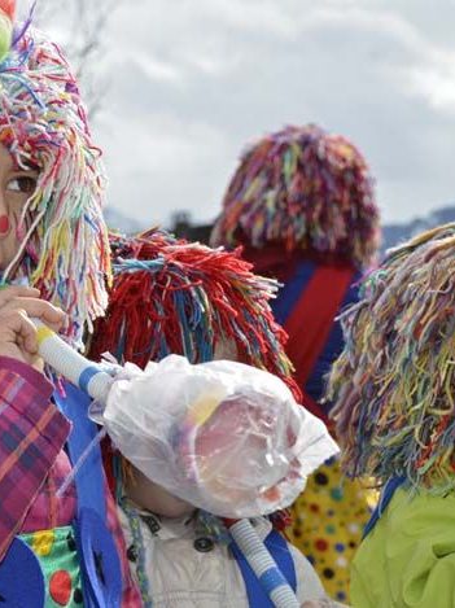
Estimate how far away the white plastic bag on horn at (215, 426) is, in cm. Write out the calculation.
Edge pixels: (125, 364), (288, 507)
Actual span: about 18.3 cm
Apparent span = sqrt((288 - 125)^2 + (507 - 364)^2) = 217 px
Focal length: about 2610 px
Distance = focal length * actual span / apparent span = 2610 * 18.3 / 217 = 220.1 cm
